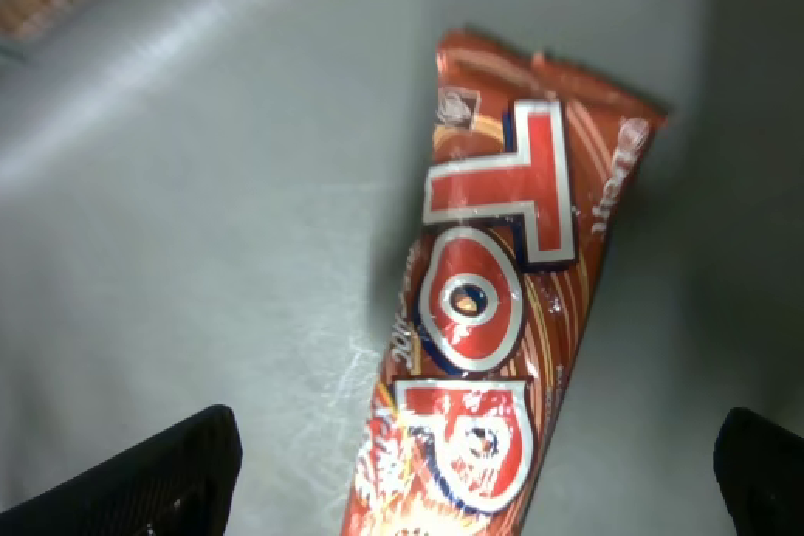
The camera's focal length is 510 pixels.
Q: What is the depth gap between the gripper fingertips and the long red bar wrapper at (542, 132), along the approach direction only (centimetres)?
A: Roughly 3.6 centimetres
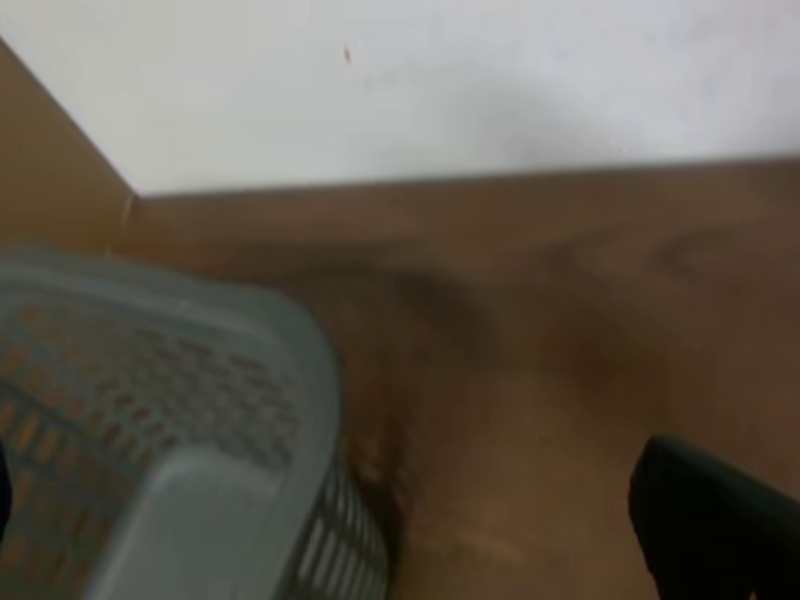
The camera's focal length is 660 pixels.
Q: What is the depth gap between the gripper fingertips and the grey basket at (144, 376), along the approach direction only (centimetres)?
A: Roughly 29.8 centimetres
